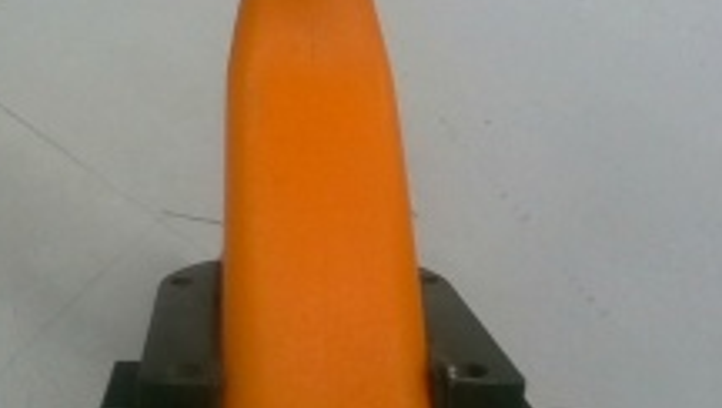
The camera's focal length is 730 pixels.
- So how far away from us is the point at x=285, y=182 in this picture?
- About 9.2 centimeters.
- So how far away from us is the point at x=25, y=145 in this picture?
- About 20.8 centimeters.
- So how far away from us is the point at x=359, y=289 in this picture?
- About 8.5 centimeters.
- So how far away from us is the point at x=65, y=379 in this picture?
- About 17.1 centimeters.
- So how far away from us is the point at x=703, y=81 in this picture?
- About 27.8 centimeters.
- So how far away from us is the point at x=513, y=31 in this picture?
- About 27.6 centimeters.
